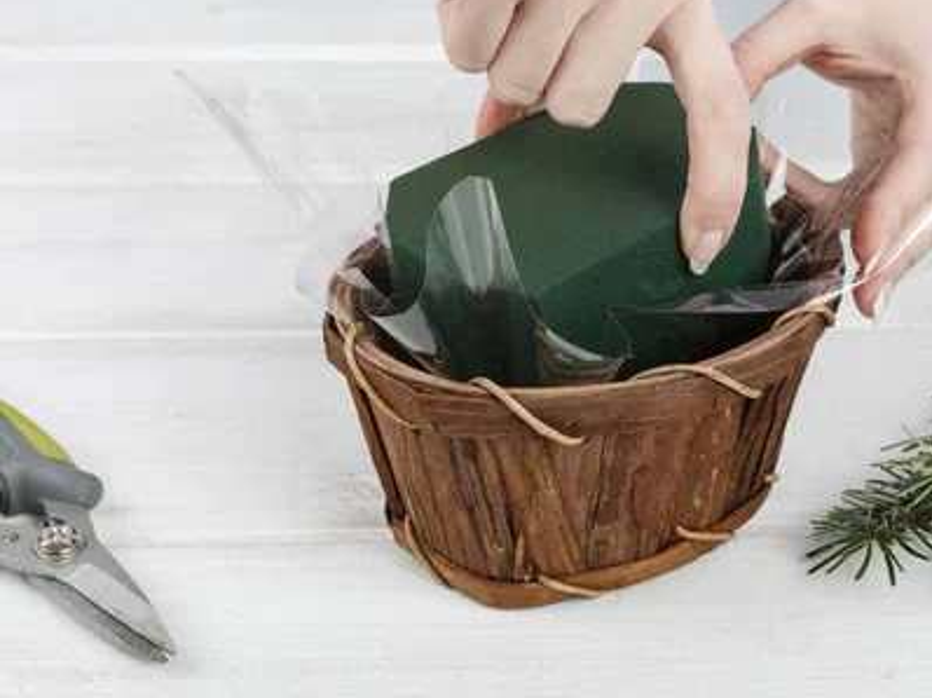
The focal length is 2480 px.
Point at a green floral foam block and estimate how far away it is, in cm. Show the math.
Position in the image: (574, 244)
Edge pixels: (392, 263), (766, 221)
Span in the image = sqrt((766 - 392)**2 + (263 - 221)**2) = 376 px
Physical span ~ 14.5 cm
Distance from the camera = focal length * physical span / span in the image = 2480 * 14.5 / 376 = 95.6 cm
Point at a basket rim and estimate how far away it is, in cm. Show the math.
Position in the image: (546, 389)
Edge pixels: (326, 324), (823, 319)
Span in the image = sqrt((823 - 326)**2 + (324 - 319)**2) = 497 px
Physical span ~ 18.3 cm
Distance from the camera = focal length * physical span / span in the image = 2480 * 18.3 / 497 = 91.3 cm
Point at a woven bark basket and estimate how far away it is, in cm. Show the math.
Position in the image: (572, 460)
Edge pixels: (375, 469), (778, 450)
Span in the image = sqrt((778 - 375)**2 + (469 - 450)**2) = 403 px
Physical span ~ 15.3 cm
Distance from the camera = focal length * physical span / span in the image = 2480 * 15.3 / 403 = 94.2 cm
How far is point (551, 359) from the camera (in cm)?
92.9
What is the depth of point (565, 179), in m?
0.97
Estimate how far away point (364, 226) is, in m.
1.01
